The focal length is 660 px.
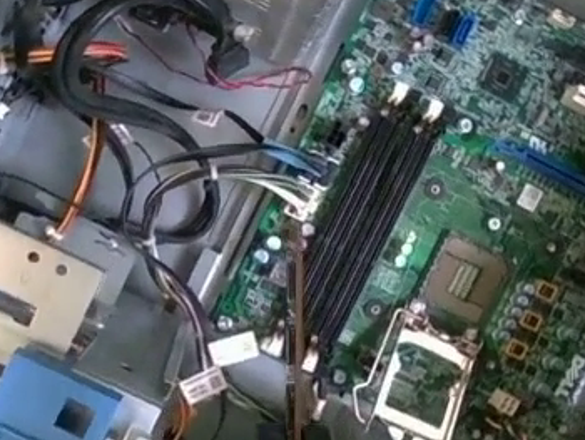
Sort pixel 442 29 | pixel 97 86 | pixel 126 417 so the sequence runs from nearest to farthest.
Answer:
pixel 126 417 < pixel 97 86 < pixel 442 29

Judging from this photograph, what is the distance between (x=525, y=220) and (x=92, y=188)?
0.244 metres

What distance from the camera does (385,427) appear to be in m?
0.357

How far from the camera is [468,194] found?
0.377 meters

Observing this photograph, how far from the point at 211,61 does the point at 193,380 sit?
16.0 cm

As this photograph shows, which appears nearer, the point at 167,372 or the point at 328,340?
the point at 167,372

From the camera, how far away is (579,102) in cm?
36.6

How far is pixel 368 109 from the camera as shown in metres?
0.367

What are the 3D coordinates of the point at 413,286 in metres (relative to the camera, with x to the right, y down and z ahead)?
(0.068, 0.038, 0.377)

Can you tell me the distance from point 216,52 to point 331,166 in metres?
0.087

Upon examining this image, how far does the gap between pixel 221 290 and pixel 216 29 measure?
0.482 feet

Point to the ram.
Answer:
(298, 320)

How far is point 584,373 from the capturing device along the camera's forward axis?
392mm

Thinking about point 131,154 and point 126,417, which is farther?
point 131,154

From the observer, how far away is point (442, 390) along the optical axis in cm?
38.2

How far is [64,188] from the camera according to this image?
363mm

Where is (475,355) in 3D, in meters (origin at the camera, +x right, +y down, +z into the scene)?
(0.103, 0.077, 0.379)

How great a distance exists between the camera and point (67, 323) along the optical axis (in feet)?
0.702
